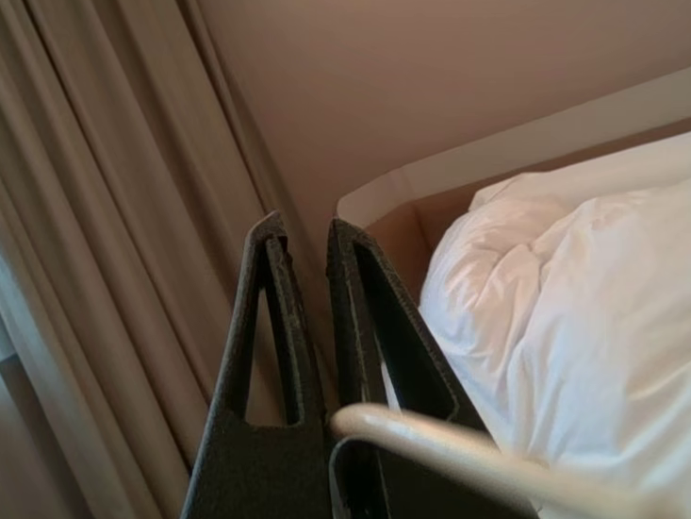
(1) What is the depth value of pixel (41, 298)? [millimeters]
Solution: 1451
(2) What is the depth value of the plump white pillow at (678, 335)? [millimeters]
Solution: 854
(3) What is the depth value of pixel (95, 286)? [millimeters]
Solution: 1578
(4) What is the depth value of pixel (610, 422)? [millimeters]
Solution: 856
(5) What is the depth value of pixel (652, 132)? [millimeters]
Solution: 1576
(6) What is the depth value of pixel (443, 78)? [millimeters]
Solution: 1851
